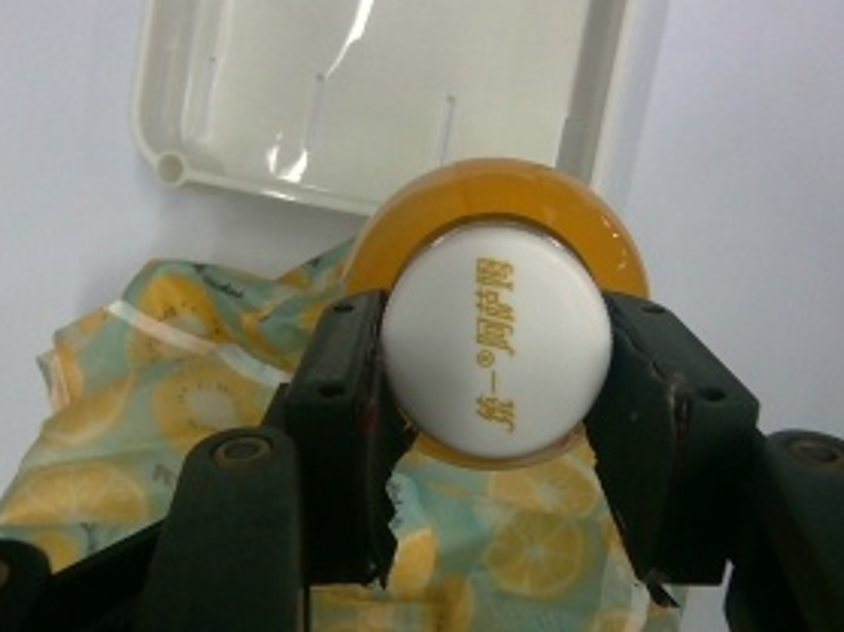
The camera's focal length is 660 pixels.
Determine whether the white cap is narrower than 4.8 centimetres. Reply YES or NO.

YES

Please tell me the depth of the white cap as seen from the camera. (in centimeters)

9.0 centimetres

